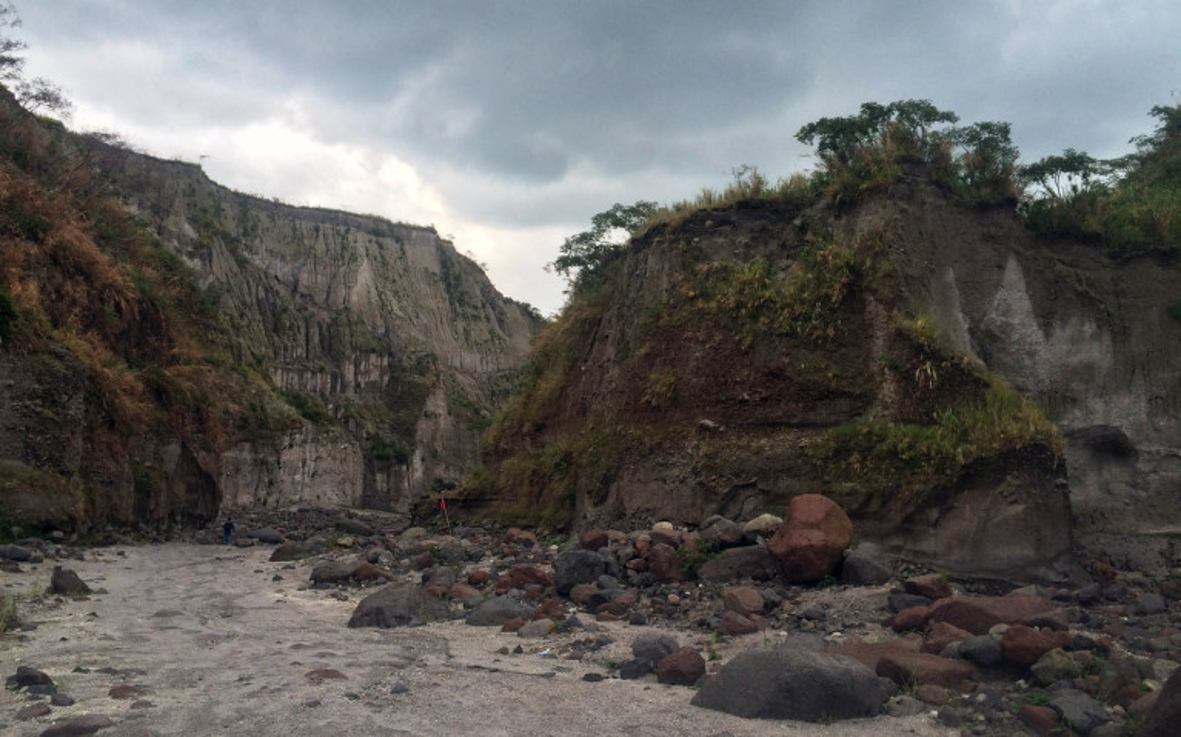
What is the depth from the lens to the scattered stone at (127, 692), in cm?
647.7
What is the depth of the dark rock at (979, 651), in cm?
670.7
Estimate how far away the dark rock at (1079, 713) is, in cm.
560.0
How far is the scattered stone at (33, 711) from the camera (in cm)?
583.0
